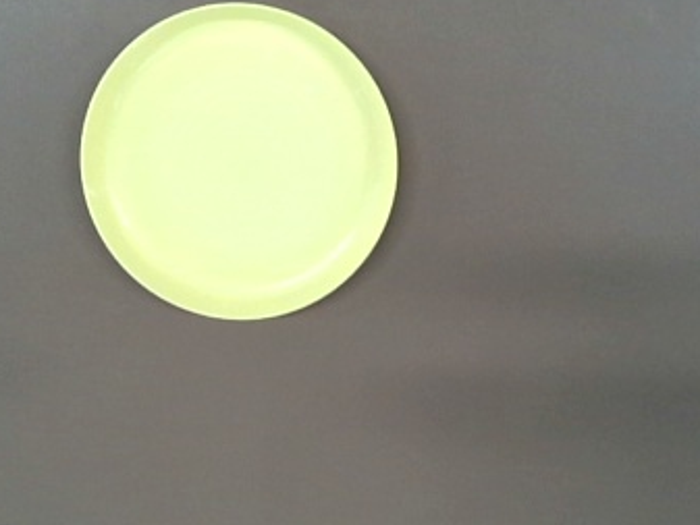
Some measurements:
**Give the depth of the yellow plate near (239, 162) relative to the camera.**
~0.482 m

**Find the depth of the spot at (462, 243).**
~0.500 m

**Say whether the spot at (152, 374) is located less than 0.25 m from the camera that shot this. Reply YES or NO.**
NO

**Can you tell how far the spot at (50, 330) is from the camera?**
~0.503 m

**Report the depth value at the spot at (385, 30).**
~0.473 m

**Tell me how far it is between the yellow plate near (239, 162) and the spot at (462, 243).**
~0.145 m

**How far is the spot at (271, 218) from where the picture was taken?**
~0.489 m

